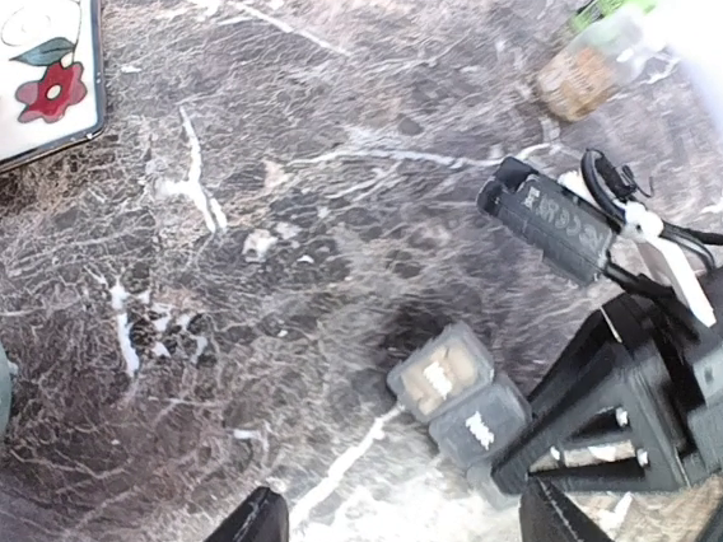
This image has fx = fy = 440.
The in-plane displacement between the gripper axis and the flowered plate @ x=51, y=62 amounts to 0.175 m left and 0.122 m up.
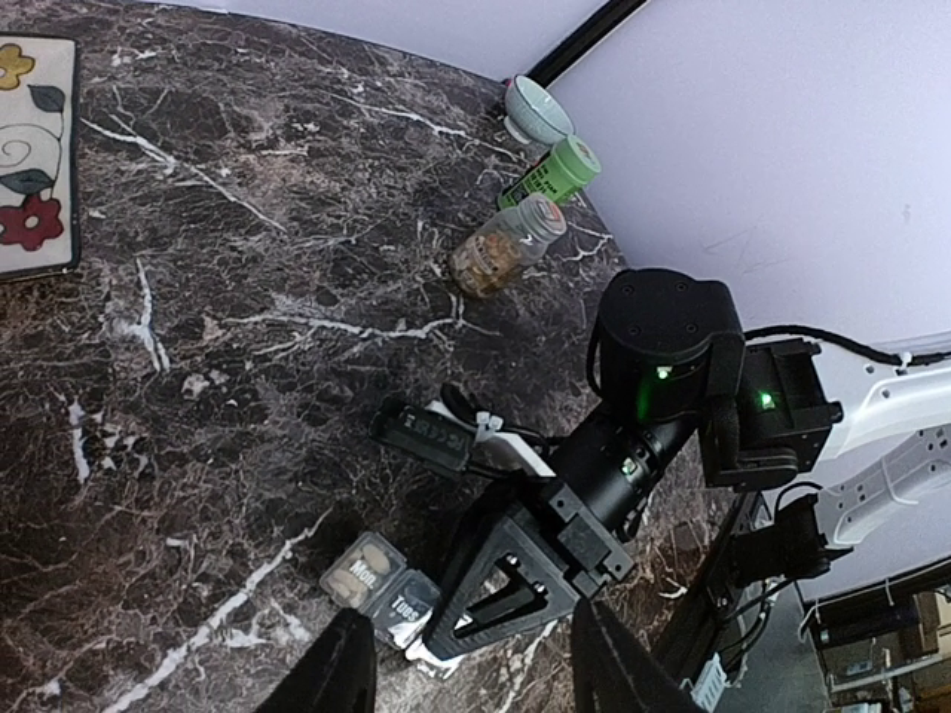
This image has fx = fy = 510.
The in-plane displacement between the gripper axis and the flowered plate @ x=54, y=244 amounts to 0.213 m left and 0.060 m up.
